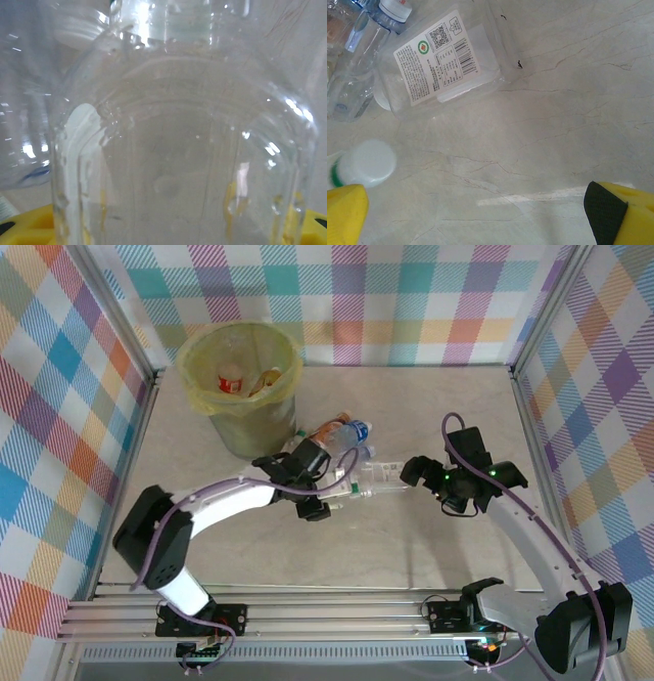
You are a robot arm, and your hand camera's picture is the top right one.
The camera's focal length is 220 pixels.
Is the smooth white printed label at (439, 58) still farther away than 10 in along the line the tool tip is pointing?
No.
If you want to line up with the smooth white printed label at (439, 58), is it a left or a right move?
Left.
